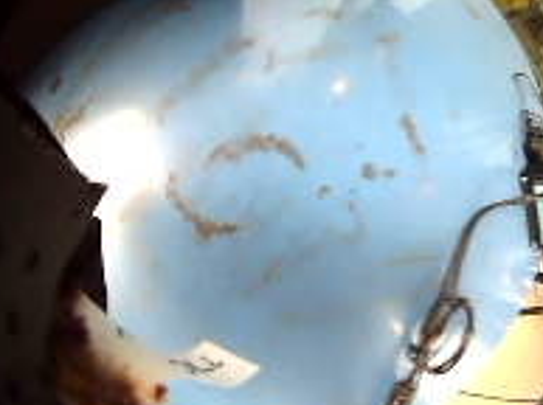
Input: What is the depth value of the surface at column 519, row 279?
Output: 15.5 centimeters
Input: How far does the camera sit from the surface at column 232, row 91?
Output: 14.8 centimeters
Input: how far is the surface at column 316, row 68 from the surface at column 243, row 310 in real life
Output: 19.2 centimeters
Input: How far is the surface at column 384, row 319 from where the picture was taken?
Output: 14.5 centimeters
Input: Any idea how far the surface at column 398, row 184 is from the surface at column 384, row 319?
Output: 11.7 centimeters
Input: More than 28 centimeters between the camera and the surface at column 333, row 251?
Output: no
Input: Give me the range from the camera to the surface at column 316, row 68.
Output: 15.4 centimeters
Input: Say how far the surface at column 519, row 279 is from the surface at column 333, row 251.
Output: 31.4 centimeters
